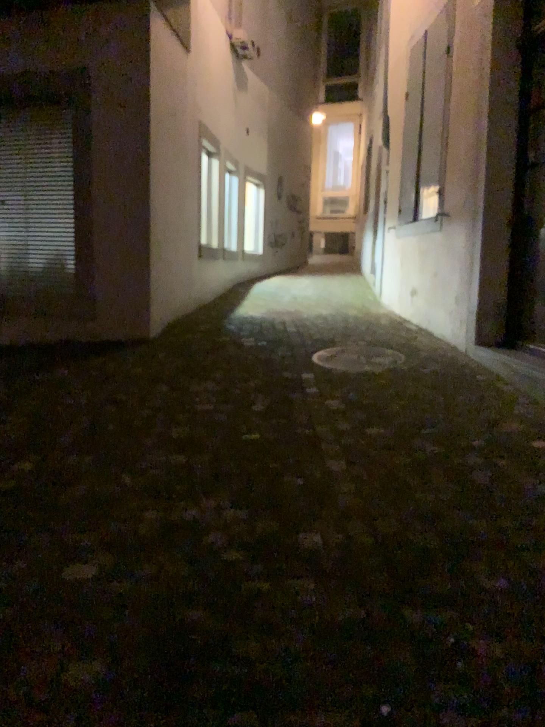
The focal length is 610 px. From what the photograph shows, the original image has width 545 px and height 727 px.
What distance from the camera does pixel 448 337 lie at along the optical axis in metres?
4.97

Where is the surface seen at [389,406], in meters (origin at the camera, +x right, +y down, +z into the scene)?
(0.68, 0.29, 3.51)

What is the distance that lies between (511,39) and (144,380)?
3430 mm

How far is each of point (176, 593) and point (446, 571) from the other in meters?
0.86

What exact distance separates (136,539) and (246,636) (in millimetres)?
632

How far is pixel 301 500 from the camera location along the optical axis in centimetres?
244

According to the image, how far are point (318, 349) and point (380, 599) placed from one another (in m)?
3.09

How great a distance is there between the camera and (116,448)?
295 centimetres

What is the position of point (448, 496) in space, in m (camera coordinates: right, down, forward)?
(0.71, 0.57, 2.44)

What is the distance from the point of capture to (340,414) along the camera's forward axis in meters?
3.38

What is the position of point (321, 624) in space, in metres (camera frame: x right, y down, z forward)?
(0.14, 0.76, 1.73)

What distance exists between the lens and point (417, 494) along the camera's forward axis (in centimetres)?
247

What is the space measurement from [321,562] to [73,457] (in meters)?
1.39

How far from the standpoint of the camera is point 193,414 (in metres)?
3.42

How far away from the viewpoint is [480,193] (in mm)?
4477

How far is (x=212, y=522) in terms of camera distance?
7.42ft

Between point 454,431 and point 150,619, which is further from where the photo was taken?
point 454,431

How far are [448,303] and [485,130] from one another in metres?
1.34

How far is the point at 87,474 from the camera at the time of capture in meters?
2.66
